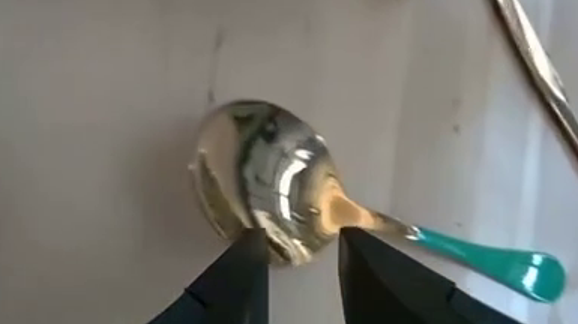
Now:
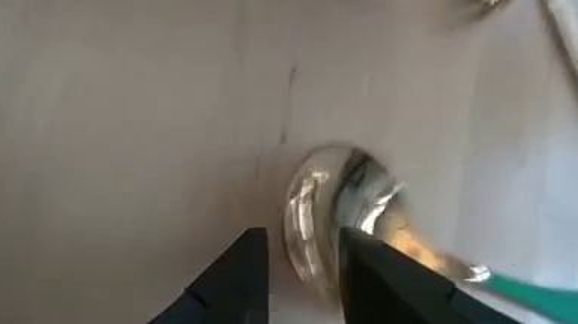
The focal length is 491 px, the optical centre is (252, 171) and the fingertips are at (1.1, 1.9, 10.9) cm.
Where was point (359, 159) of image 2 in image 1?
[272, 111]
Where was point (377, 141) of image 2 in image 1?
[307, 107]
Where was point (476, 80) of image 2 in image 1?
[411, 48]
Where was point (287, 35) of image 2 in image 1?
[210, 1]
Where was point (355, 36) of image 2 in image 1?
[281, 3]
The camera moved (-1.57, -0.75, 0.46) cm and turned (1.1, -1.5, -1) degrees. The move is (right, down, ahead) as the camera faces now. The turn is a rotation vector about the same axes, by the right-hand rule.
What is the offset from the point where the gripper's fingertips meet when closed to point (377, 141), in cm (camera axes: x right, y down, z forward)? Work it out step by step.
Match in image 1: (307, 107)
Lens distortion: small
With the camera's turn undone = (307, 107) rotated by (-1.1, 1.5, 1) degrees = (321, 117)
Disparity in x = 321 - 377 = -56 px
Pixels from centre = 321 - 252 = 69 px
Depth = (focal length · move right - pixels from centre · move ahead) / disparity = (491 · (-1.57) - 69 · 0.46) / (-56) = (-770.87 - 31.74) / (-56) = -802.61 / (-56) = 14.3 cm
Right of the camera = (x - centre x) · depth / focal length = (377 - 252) · 14.3 / 491 = 3.6 cm
Down from the camera = (y - centre y) · depth / focal length = (141 - 171) · 14.3 / 491 = -0.9 cm
Offset = (right, down, depth) - fingertips = (3.6, -0.9, 14.3) - (1.1, 1.9, 10.9) = (2.5, -2.8, 3.4) cm
Between the fingers? no
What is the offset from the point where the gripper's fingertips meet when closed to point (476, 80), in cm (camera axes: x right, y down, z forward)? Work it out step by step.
Match in image 1: (411, 48)
Lens distortion: small
With the camera's turn undone = (411, 48) rotated by (-1.1, 1.5, 1) degrees = (427, 60)
Disparity in x = 427 - 476 = -49 px
Pixels from centre = 427 - 252 = 175 px
Depth = (focal length · move right - pixels from centre · move ahead) / disparity = (491 · (-1.57) - 175 · 0.46) / (-49) = (-770.87 - 80.5) / (-49) = -851.37 / (-49) = 17.4 cm
Right of the camera = (x - centre x) · depth / focal length = (476 - 252) · 17.4 / 491 = 7.9 cm
Down from the camera = (y - centre y) · depth / focal length = (80 - 171) · 17.4 / 491 = -3.2 cm
Offset = (right, down, depth) - fingertips = (7.9, -3.2, 17.4) - (1.1, 1.9, 10.9) = (6.8, -5.1, 6.5) cm
Between the fingers? no
